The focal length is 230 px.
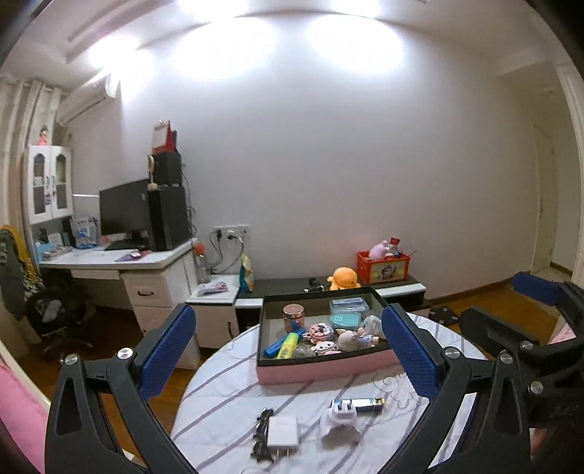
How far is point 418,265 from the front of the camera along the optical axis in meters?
1.534

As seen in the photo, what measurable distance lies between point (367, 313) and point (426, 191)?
135.3 cm

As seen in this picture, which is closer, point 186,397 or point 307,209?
point 186,397

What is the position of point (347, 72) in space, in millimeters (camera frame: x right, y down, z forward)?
(432, -1189, 1230)

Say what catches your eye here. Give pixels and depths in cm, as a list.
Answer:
- pink box (321,368): 31.4 cm
- striped table (226,383): 31.3 cm

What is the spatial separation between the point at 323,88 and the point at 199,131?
0.897 m

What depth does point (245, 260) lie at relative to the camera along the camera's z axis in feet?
4.531

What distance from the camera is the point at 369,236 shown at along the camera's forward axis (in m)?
1.480

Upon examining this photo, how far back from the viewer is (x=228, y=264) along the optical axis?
4.910 ft

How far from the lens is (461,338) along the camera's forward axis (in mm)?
335

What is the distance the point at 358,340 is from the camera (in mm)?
359

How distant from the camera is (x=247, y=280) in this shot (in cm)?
135.1

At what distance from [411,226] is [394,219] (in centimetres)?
16.8

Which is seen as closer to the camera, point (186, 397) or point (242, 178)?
point (186, 397)

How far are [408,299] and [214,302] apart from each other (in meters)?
1.137

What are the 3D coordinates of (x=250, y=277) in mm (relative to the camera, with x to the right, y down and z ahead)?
(-225, 236, 1384)

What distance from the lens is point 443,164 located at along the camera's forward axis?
1369mm

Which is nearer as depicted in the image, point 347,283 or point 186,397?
point 186,397
